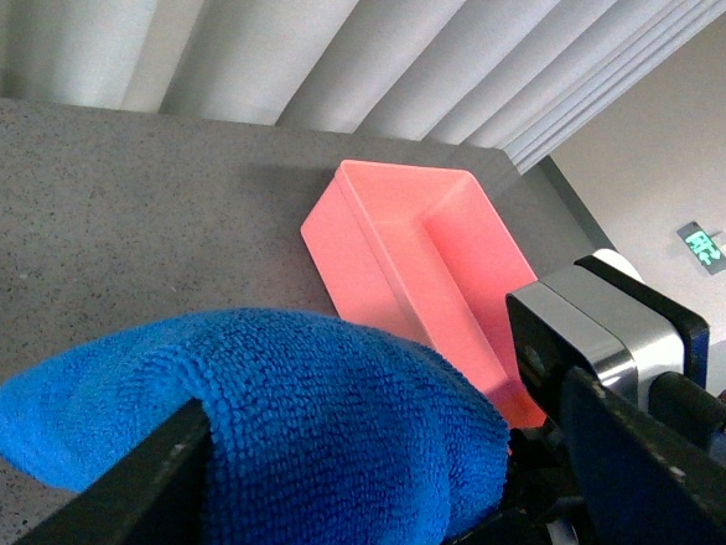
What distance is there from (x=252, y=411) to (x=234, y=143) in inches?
21.02

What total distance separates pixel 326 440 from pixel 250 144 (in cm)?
54.4

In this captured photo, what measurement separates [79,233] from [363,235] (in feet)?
0.789

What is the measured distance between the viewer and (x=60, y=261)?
369 millimetres

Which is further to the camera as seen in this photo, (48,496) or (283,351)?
(48,496)

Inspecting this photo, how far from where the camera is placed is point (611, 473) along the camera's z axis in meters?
0.086

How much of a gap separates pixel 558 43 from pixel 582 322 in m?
0.785

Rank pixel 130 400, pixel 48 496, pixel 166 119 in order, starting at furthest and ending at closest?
pixel 166 119, pixel 48 496, pixel 130 400

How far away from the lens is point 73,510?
6.0 cm

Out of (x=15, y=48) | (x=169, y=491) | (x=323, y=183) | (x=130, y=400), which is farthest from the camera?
(x=323, y=183)

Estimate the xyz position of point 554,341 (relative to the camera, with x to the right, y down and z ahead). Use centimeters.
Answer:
(6.0, 2.2, 15.6)

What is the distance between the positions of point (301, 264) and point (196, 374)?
441mm

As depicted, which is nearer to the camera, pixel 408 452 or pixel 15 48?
pixel 408 452

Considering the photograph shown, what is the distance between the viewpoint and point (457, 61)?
724 millimetres

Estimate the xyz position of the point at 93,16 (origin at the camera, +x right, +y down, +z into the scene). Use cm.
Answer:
(-22.3, -21.1, 40.5)

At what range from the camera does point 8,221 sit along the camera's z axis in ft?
1.187

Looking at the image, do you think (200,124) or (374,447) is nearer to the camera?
(374,447)

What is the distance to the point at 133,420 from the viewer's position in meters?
0.097

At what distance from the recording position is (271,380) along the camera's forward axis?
9.2cm

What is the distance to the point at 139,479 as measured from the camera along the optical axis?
0.066m

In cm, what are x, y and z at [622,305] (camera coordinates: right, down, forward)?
(8.0, 1.0, 15.2)

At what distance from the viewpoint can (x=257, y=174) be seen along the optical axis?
1.859ft

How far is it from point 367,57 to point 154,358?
59.7 centimetres
